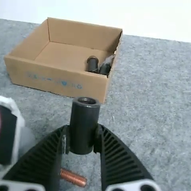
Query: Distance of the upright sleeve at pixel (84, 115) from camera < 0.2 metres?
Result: Yes
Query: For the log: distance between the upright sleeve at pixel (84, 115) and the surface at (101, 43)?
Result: Roughly 270 millimetres
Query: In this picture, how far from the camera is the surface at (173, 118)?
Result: Roughly 252 millimetres
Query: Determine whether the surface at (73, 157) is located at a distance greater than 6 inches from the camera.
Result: Yes
